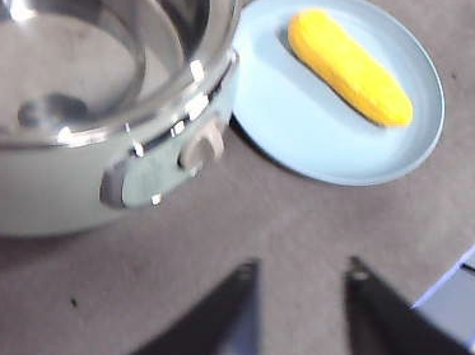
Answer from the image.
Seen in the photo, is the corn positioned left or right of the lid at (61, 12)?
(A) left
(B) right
(B)
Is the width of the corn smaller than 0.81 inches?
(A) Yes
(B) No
(B)
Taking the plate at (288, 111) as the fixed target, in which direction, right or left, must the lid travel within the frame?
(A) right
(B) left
(A)
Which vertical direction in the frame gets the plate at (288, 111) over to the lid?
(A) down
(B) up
(B)
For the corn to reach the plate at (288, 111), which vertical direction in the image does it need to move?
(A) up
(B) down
(B)
